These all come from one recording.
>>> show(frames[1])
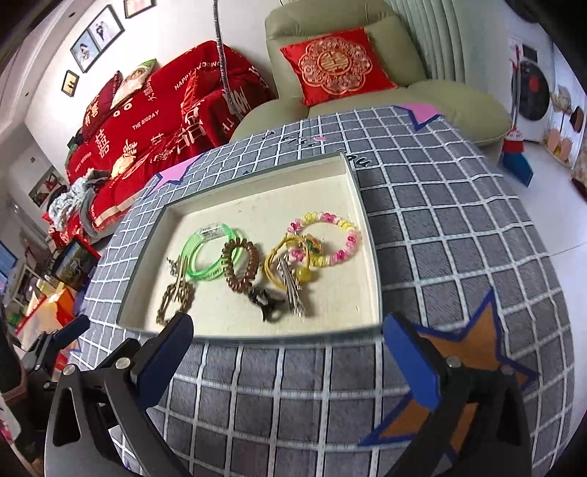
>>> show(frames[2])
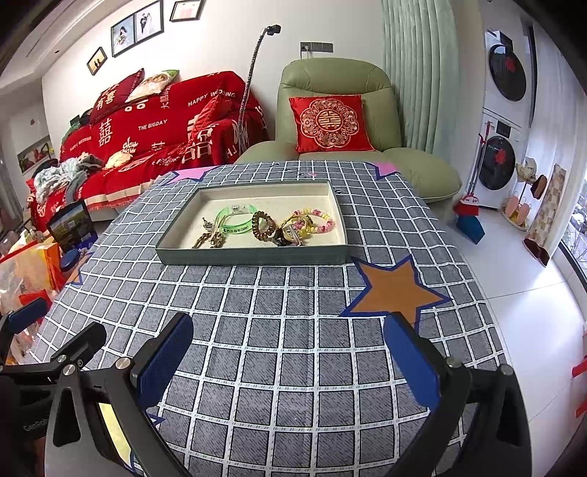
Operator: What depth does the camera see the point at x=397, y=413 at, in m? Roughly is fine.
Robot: Around 0.16 meters.
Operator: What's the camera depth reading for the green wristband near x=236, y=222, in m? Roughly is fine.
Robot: The depth is 0.40 meters.
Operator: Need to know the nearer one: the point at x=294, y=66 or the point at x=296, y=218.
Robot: The point at x=296, y=218, I think.
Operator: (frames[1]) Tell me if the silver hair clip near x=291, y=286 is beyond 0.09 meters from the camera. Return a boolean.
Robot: true
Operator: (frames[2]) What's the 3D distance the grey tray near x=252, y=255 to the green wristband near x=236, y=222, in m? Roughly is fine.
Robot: ~0.12 meters
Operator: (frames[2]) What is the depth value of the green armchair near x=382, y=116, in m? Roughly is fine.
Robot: It's roughly 1.09 meters from the lens.
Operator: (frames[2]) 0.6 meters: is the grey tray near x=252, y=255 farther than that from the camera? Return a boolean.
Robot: false
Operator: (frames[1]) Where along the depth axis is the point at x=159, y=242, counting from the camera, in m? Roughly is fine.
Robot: The depth is 0.31 meters.
